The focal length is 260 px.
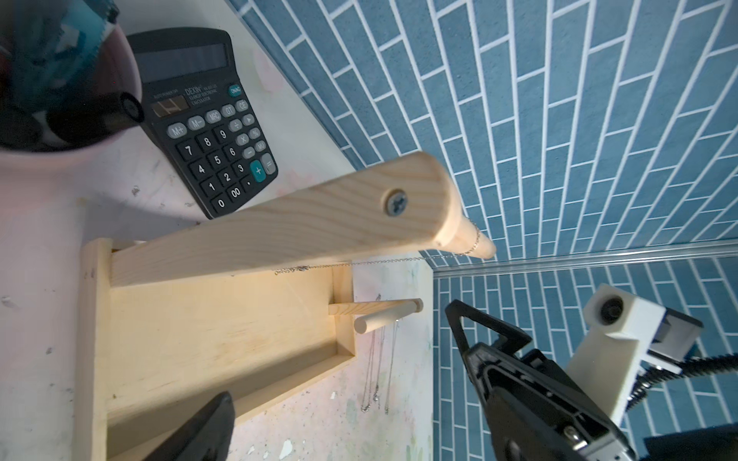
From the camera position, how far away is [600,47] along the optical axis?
0.322 m

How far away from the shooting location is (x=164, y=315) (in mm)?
220

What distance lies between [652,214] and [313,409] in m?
0.801

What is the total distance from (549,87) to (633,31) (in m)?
0.086

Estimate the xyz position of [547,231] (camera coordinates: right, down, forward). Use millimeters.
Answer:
(503, -39, 695)

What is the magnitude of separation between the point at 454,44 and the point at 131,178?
381 mm

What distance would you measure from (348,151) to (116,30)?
1.376ft

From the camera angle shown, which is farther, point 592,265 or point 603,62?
point 592,265

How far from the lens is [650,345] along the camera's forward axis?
6.21 inches

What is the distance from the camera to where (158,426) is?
8.25 inches

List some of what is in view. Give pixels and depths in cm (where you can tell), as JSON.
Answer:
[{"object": "thin silver necklace", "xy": [476, 242]}, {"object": "black desk calculator", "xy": [208, 131], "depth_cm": 25.2}, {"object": "pale natural-wood jewelry display stand", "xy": [200, 343], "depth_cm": 24.3}]

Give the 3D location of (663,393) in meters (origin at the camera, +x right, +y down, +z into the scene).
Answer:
(0.722, 0.324, 0.613)

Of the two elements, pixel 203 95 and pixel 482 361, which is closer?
pixel 482 361

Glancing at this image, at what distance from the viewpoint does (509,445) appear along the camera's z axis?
7.5cm

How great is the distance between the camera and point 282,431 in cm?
31.7

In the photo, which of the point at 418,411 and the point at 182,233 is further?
the point at 418,411

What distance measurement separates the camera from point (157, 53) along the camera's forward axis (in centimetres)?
21.1

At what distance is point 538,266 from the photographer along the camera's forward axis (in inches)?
32.48
